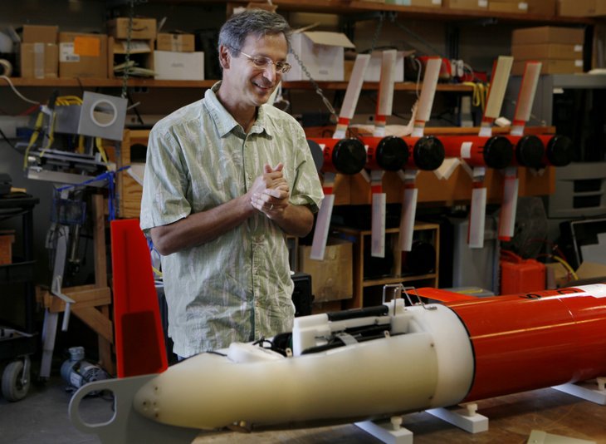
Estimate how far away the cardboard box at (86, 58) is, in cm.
373.2
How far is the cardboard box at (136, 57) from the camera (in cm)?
382.0
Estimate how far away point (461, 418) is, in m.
1.642
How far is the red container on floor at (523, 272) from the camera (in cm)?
431.6
